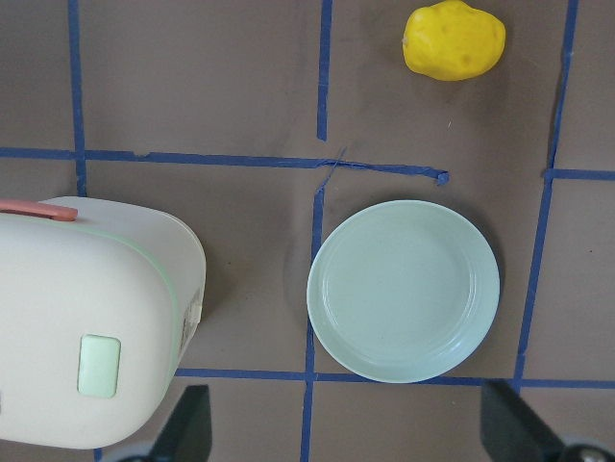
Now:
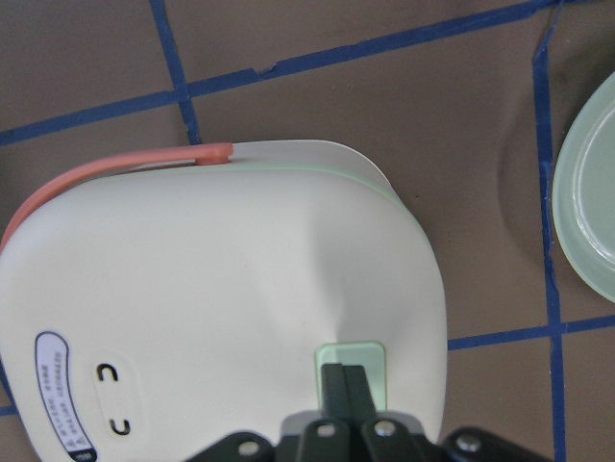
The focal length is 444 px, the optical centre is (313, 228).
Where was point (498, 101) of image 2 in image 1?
[290, 214]
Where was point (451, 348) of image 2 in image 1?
[232, 376]
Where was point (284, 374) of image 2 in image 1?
[61, 348]
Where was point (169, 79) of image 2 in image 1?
[73, 143]
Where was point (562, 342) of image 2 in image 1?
[313, 386]
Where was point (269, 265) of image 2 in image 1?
[65, 285]
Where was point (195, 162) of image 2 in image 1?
[51, 216]
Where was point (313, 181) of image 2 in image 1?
[105, 246]
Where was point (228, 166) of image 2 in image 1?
[70, 223]
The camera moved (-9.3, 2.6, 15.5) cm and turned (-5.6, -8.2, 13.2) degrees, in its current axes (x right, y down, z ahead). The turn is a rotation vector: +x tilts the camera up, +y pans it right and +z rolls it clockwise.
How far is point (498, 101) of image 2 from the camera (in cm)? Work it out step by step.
In image 1: (290, 214)
Lens distortion: small
Corrected for the turn = (290, 214) rotated by (5.6, 8.2, -13.2) degrees = (346, 169)
Shift in x = 346 - 498 = -152 px
Pixels from centre = 346 - 313 = 33 px
Depth = (focal length * move right - pixels from centre * move ahead) / shift = (444 * (-9.3) - 33 * 15.5) / (-152) = (-4129.2 - 511.5) / (-152) = -4640.7 / (-152) = 30.5 cm
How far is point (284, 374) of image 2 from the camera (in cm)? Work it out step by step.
In image 1: (61, 348)
Lens distortion: small
Corrected for the turn = (61, 348) rotated by (5.6, 8.2, -13.2) degrees = (169, 339)
Shift in x = 169 - 284 = -115 px
Pixels from centre = 169 - 313 = -144 px
Depth = (focal length * move right - pixels from centre * move ahead) / shift = (444 * (-9.3) - (-144) * 15.5) / (-115) = (-4129.2 - (-2232)) / (-115) = -1897.2 / (-115) = 16.5 cm
